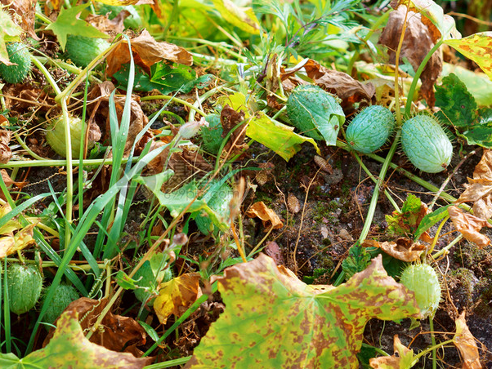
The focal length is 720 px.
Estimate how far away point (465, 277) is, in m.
0.549
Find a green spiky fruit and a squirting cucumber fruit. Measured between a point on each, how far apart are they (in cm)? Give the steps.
Green spiky fruit: at (315, 113), depth ≈ 55.7 cm
Squirting cucumber fruit: at (426, 144), depth ≈ 54.8 cm
Offset across the image ≈ 8.6 cm
Depth offset = 55.7 - 54.8 = 0.9 cm
Total distance = √(offset across the image² + depth offset²) = √(8.6² + 0.9²) = 8.6 cm
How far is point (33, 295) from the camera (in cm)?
50.4
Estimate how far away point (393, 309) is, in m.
0.477
